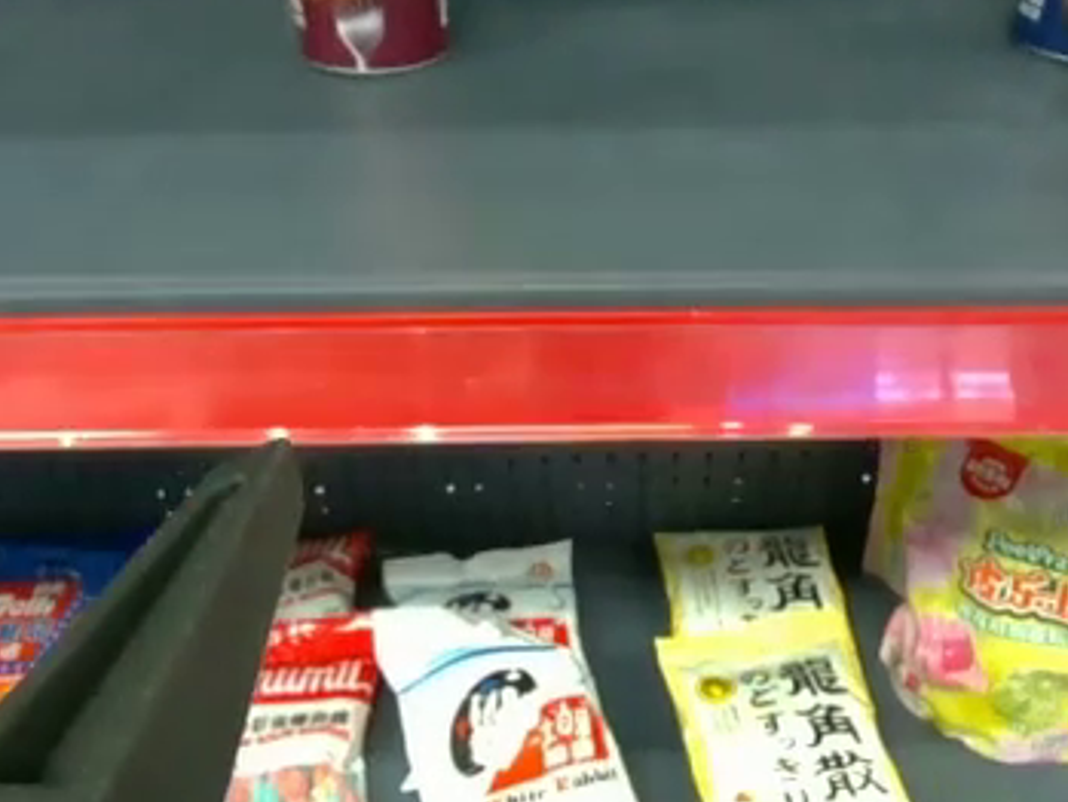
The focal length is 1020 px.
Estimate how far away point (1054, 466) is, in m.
0.515
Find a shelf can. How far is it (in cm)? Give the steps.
Position in the image: (393, 32)
Edges: (295, 16), (445, 16)
Apparent span = 445 - 295 = 150 px
True span ≈ 5.6 cm
Depth = focal length · true span / apparent span = 1020 · 5.6 / 150 = 38.1 cm
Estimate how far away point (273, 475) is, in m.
0.122
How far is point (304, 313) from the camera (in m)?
0.265
